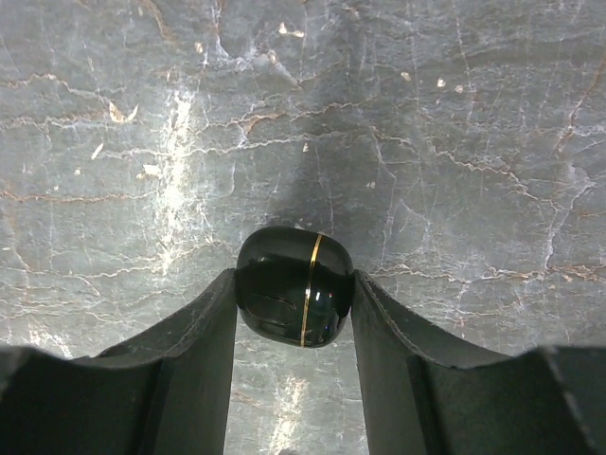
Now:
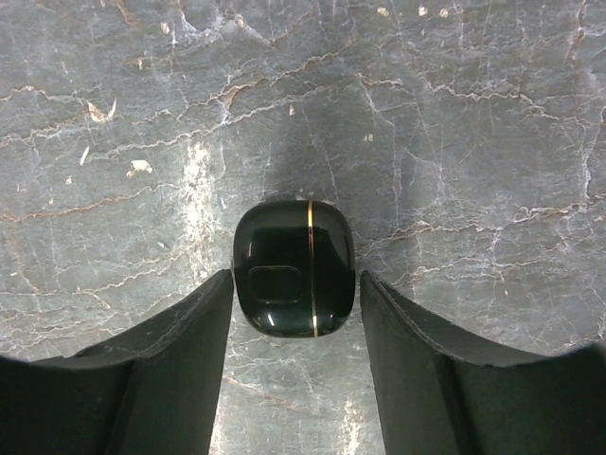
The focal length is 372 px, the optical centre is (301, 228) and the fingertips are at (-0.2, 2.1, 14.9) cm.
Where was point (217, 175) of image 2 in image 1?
[224, 193]
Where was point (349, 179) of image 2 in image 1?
[346, 218]
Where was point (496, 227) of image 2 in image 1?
[466, 280]
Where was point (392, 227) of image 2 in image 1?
[376, 266]
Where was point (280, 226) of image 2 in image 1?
[287, 255]
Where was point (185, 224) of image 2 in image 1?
[186, 231]
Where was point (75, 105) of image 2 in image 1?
[95, 102]
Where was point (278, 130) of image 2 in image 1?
[290, 162]
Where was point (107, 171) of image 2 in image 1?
[118, 169]
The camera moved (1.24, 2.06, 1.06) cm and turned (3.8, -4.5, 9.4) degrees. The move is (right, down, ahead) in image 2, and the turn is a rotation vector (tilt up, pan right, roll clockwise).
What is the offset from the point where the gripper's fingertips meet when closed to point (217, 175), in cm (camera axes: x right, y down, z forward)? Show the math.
Same point in image 1: (224, 193)
Lens distortion: small
Without the rotation = (224, 193) rotated by (-3.8, 4.5, -9.4) degrees = (252, 228)
Parallax in y = 228 - 175 = 53 px
Pixels from centre = 228 - 228 = 0 px
Depth = (focal length * move down - pixels from centre * move ahead) / parallax = (372 * 2.06 - 0 * 1.06) / 53 = (766.32 - 0) / 53 = 766.32 / 53 = 14.5 cm
Right of the camera = (x - centre x) * depth / focal length = (217 - 301) * 14.5 / 372 = -3.3 cm
Down from the camera = (y - centre y) * depth / focal length = (175 - 228) * 14.5 / 372 = -2.1 cm
Offset = (right, down, depth) - fingertips = (-3.3, -2.1, 14.5) - (-0.2, 2.1, 14.9) = (-3.1, -4.2, -0.4) cm
Between the fingers? no
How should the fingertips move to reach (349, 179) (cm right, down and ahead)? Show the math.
Same point in image 1: (346, 218)
Lens distortion: small
Without the rotation = (346, 218) rotated by (-3.8, 4.5, -9.4) degrees = (376, 233)
Parallax in y = 233 - 179 = 54 px
Pixels from centre = 233 - 228 = 5 px
Depth = (focal length * move down - pixels from centre * move ahead) / parallax = (372 * 2.06 - 5 * 1.06) / 54 = (766.32 - 5.3) / 54 = 761.02 / 54 = 14.1 cm
Right of the camera = (x - centre x) * depth / focal length = (349 - 301) * 14.1 / 372 = 1.8 cm
Down from the camera = (y - centre y) * depth / focal length = (179 - 228) * 14.1 / 372 = -1.9 cm
Offset = (right, down, depth) - fingertips = (1.8, -1.9, 14.1) - (-0.2, 2.1, 14.9) = (2.0, -4.0, -0.8) cm
Between the fingers? no
